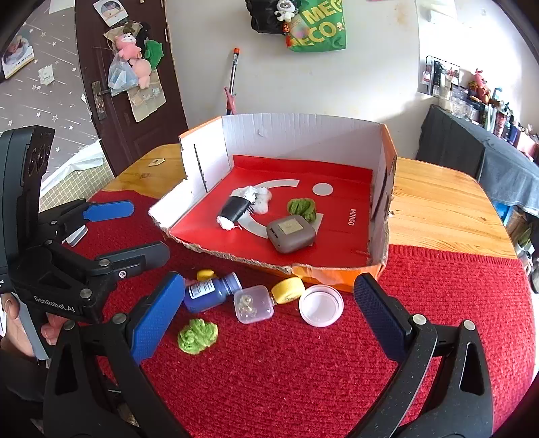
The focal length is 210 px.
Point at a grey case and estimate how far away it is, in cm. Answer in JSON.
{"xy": [291, 233], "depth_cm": 22.3}
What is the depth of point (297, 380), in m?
0.129
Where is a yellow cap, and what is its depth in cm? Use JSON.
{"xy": [288, 289], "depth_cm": 17.0}
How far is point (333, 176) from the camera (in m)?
0.327
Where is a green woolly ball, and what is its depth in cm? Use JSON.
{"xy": [302, 209], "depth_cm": 26.1}
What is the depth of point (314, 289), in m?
0.184
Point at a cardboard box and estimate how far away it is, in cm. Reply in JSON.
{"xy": [303, 138], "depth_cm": 31.6}
